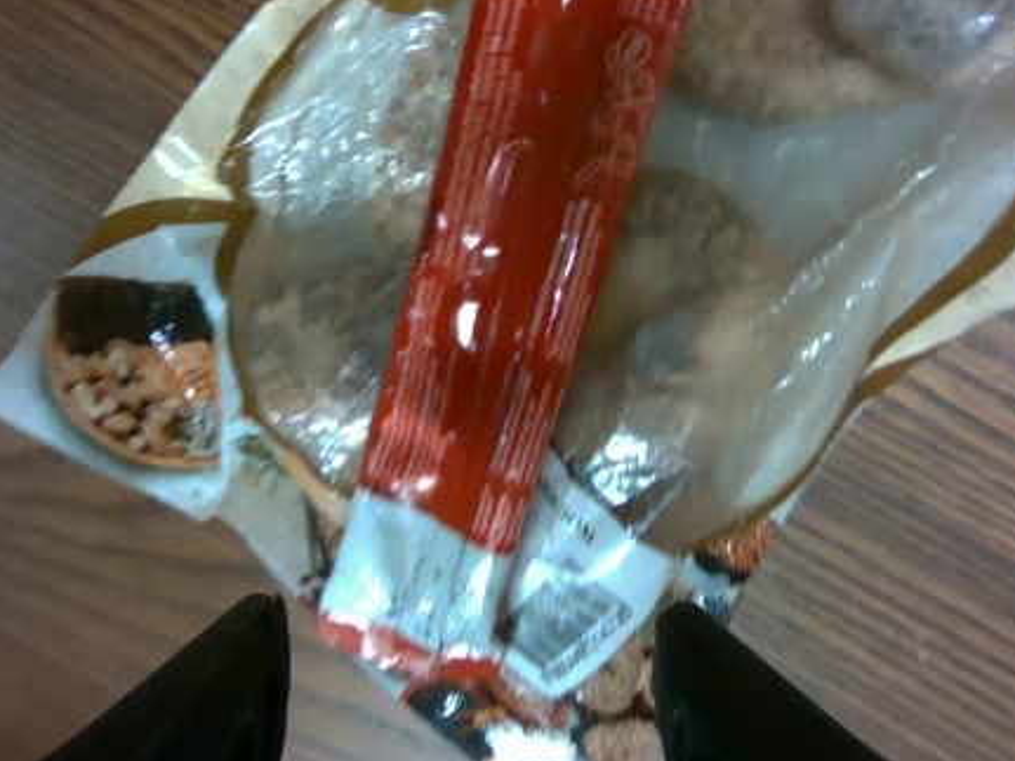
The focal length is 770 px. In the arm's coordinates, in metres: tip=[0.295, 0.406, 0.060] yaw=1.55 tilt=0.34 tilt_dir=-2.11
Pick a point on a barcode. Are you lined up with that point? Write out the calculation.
Barcode: pixel (571, 616)
Spot straight below the gripper: (533, 526)
Offset right in the image ≈ 0.006 m
Offset up in the image ≈ -0.019 m
Image right, in the arm's axes = (cos(yaw), sin(yaw)) = (cos(1.55), sin(1.55)) = (0.021, 1.000)
Image up, in the arm's axes = (-sin(yaw), cos(yaw)) = (-1.000, 0.021)
Move = offset right · image right + offset up · image up = 0.006 · (0.021, 1.000) + (-0.019) · (-1.000, 0.021) = (0.019, 0.006) m
Goal = tip + move = (0.295, 0.406) + (0.019, 0.006) = (0.314, 0.412) m
Distance to move = √(0.019² + 0.006²) = 0.01992 m
Lined up (within 0.02 m)? 0.01992 < 0.02, so yes
